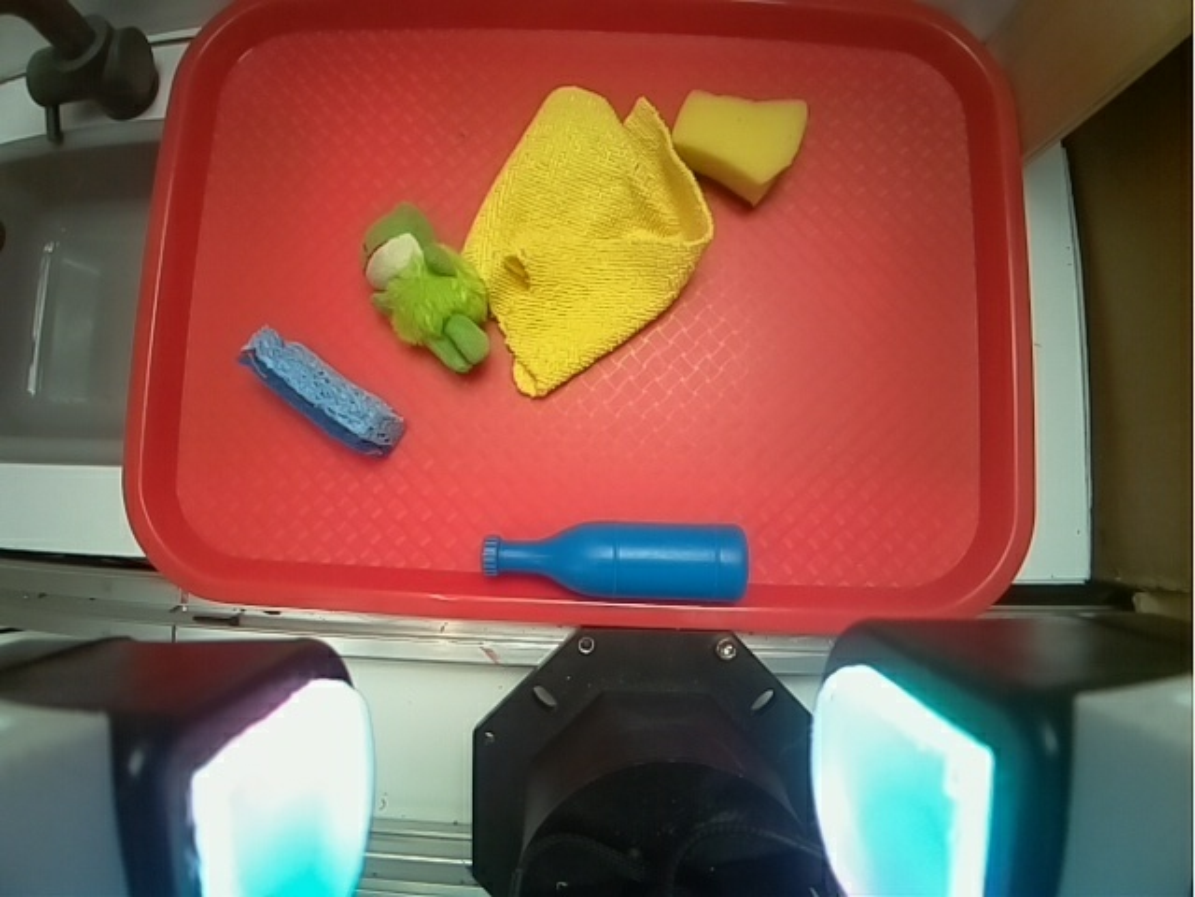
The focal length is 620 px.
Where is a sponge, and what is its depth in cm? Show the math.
Location: (338, 406)
Edges: (249, 343), (394, 444)
Size in pixels = sqrt((394 - 249)^2 + (444 - 343)^2) = 177 px
True size ≈ 7.5 cm
Depth = focal length * true size / size in pixels = 620 * 7.5 / 177 = 26.3 cm
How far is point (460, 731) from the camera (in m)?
0.279
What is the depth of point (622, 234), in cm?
27.8
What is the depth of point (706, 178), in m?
0.287
